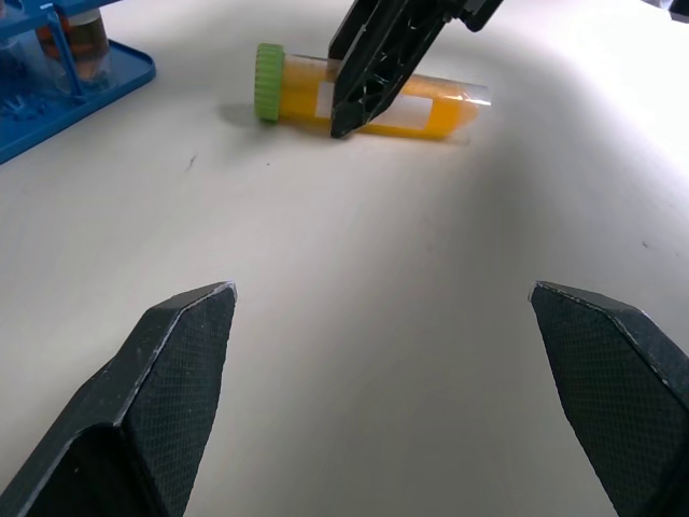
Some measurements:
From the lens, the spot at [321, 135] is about 202 mm away.
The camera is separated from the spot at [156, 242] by 148 mm.
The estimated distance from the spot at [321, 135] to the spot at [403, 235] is 71 mm.
